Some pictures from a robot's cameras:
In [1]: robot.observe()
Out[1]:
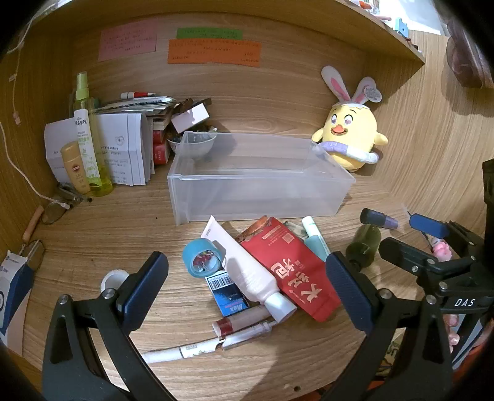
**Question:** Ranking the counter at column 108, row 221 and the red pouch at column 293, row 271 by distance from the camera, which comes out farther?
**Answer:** the counter

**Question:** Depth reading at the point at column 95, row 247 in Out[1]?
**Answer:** 19.0 cm

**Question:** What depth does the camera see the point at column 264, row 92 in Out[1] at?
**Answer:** 41.2 cm

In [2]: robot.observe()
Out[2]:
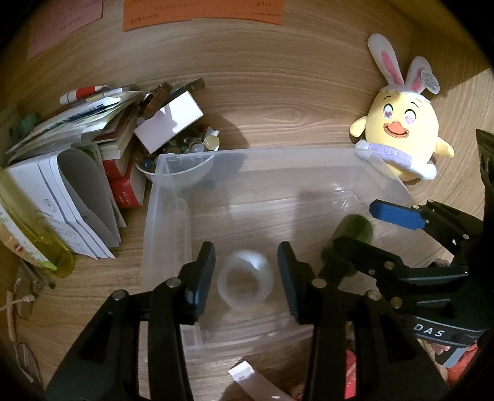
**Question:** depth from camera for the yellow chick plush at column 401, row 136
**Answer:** 22.1 cm

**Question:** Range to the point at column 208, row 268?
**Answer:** 9.5 cm

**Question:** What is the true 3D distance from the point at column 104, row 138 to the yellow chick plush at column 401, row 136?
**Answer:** 39.4 cm

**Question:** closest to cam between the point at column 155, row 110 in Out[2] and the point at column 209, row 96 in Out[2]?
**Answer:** the point at column 155, row 110 in Out[2]

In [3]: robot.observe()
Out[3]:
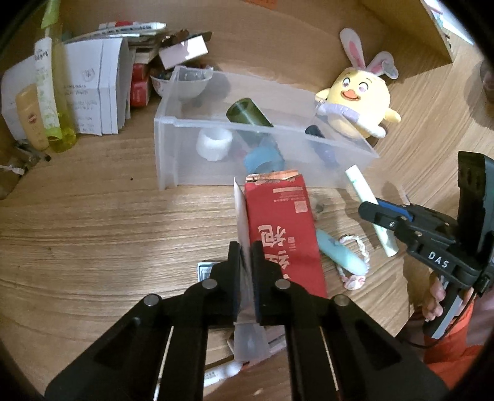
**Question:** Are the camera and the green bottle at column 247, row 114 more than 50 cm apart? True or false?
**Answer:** false

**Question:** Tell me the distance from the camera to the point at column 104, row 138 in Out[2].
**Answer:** 12.6 cm

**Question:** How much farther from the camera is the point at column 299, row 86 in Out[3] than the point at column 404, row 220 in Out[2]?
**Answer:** 26.5 cm

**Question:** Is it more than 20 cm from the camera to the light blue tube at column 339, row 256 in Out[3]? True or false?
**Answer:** false

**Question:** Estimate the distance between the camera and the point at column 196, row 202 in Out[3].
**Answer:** 17.6 cm

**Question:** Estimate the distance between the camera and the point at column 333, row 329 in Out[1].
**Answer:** 14.7 cm

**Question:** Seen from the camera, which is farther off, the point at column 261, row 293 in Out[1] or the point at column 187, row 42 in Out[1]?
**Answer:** the point at column 187, row 42 in Out[1]

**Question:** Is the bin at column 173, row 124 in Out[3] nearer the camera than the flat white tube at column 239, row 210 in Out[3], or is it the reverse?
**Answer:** the bin

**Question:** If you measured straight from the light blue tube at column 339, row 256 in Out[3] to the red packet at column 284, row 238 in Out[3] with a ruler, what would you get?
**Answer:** 6.5 cm

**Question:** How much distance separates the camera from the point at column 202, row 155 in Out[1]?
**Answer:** 35.7 cm

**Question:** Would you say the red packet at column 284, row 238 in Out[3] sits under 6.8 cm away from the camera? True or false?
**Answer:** false

